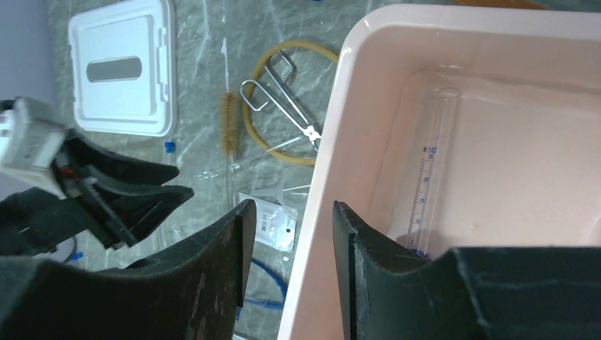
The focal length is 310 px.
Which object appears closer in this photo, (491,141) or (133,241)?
(491,141)

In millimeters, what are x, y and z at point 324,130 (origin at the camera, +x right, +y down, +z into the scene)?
(12, -25, 200)

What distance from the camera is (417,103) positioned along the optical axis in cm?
29.8

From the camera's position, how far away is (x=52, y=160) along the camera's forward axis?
25.6 cm

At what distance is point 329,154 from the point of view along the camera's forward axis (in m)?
0.200

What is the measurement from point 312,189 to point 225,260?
0.120 meters

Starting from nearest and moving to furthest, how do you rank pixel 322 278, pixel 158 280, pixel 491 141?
pixel 158 280 → pixel 322 278 → pixel 491 141

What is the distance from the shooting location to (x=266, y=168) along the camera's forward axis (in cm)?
40.5

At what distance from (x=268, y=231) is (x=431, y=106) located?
25.0 centimetres

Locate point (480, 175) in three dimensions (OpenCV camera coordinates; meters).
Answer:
(0.160, 0.006, 0.279)

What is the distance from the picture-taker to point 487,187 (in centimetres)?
27.7

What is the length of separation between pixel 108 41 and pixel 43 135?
0.390 m

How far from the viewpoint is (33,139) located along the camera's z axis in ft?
0.719

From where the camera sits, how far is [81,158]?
294 millimetres

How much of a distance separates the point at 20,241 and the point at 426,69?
37.8 cm

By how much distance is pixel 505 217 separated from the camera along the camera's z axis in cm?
27.3
